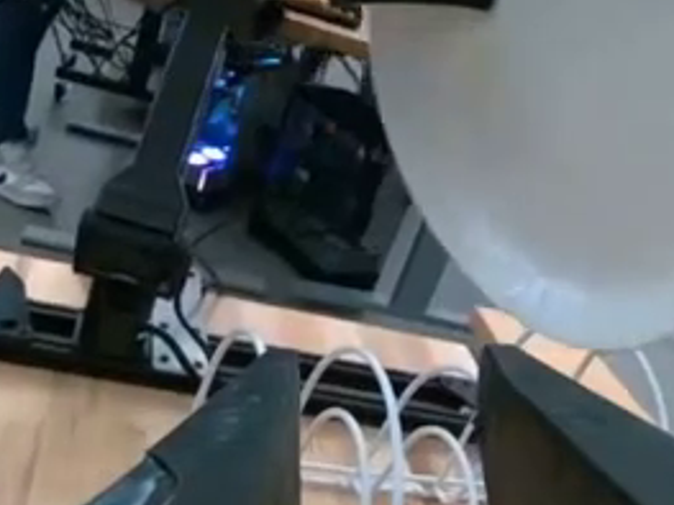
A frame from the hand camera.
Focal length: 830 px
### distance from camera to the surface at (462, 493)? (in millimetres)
The depth is 716 mm.

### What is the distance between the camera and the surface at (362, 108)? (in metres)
About 2.846 m.

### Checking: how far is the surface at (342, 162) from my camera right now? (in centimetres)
Close to 281.7 cm.

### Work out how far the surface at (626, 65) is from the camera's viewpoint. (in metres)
Close to 0.354 m.

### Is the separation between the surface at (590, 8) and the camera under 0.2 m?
No

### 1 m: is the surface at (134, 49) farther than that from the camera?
Yes

